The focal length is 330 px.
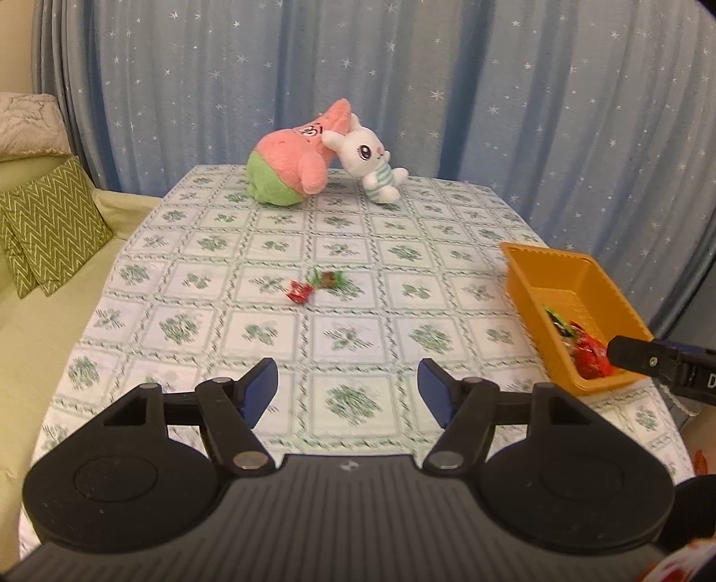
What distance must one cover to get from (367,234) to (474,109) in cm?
53.5

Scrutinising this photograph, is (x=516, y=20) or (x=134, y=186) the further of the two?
(x=134, y=186)

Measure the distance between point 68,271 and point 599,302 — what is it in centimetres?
138.4

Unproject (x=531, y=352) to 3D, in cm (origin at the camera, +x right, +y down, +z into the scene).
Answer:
(23.5, 8.9, 37.9)

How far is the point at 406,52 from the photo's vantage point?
0.680 metres

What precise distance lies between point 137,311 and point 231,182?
1.322ft

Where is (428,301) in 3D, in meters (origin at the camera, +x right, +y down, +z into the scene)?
(0.106, 0.023, 0.438)

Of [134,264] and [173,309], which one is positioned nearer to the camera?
[173,309]

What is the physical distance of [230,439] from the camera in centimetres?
6.6

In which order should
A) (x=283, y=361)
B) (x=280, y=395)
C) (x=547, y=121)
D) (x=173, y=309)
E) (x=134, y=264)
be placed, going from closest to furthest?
(x=280, y=395)
(x=283, y=361)
(x=173, y=309)
(x=134, y=264)
(x=547, y=121)

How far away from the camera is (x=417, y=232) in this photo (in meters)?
0.571

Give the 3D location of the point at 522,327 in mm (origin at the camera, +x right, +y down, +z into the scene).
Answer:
(239, 60, 415)

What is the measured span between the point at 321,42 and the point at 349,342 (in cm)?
75.0

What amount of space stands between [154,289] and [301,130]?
1.277ft

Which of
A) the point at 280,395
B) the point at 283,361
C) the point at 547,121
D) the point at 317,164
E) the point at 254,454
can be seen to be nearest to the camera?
the point at 254,454

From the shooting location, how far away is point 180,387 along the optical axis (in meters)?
0.292

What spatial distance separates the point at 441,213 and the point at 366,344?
1.257ft

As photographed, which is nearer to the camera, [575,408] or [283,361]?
[575,408]

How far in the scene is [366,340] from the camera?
375 millimetres

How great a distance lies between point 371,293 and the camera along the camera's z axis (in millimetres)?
440

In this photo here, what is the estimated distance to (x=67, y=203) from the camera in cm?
80.3

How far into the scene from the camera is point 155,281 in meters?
0.401

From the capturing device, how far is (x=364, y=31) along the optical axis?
67.2 cm
